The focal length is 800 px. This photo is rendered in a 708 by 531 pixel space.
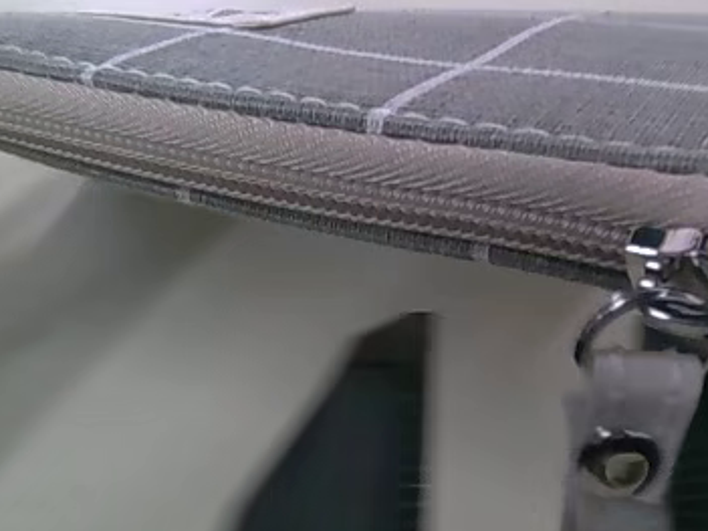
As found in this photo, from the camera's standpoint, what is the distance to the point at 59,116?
0.106m

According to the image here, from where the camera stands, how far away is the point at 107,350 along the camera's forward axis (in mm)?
167

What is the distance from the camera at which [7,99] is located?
0.367 feet

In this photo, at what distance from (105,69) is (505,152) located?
58 millimetres

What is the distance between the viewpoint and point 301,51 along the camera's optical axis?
119mm

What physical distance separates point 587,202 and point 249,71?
0.177 ft

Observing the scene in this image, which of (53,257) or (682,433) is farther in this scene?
(53,257)

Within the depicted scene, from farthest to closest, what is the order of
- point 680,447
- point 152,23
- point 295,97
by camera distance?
1. point 152,23
2. point 295,97
3. point 680,447

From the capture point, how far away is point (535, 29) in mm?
146

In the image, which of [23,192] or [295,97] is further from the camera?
[23,192]

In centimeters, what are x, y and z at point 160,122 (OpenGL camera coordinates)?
(-2.3, 1.7, -9.9)

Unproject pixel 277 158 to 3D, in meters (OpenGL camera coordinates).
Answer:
(-0.008, 0.012, -0.089)

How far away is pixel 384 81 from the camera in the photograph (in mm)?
104

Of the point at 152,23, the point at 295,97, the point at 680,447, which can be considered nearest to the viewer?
the point at 680,447

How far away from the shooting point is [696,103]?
3.74 inches

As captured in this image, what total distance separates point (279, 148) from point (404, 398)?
32 mm

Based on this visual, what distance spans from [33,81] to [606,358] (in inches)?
3.25

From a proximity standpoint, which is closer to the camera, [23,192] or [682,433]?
[682,433]

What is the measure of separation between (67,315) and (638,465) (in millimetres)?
140

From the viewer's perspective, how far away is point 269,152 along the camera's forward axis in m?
0.090

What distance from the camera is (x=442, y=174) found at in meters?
0.080

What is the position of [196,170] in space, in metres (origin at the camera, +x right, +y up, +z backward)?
(-0.018, 0.011, -0.096)

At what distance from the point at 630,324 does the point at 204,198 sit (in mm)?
52
